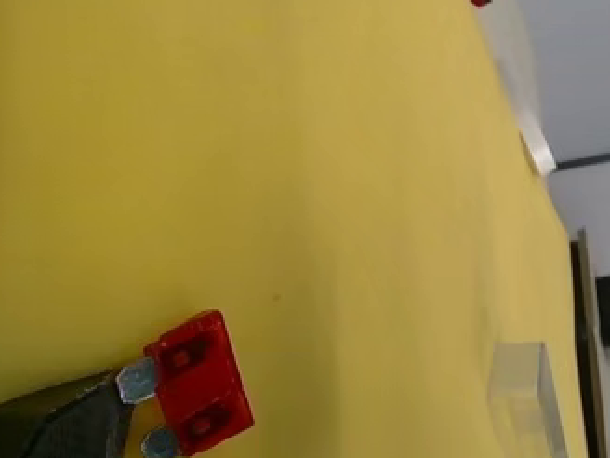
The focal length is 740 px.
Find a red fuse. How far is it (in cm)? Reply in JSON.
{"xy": [198, 384], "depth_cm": 10.1}
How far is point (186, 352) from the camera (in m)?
0.101
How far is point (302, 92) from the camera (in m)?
0.178
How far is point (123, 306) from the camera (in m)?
0.106
